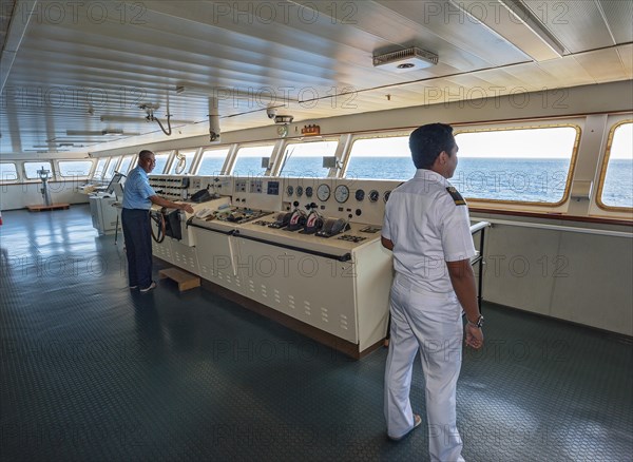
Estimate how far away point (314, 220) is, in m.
2.89
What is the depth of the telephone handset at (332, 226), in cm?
278.7
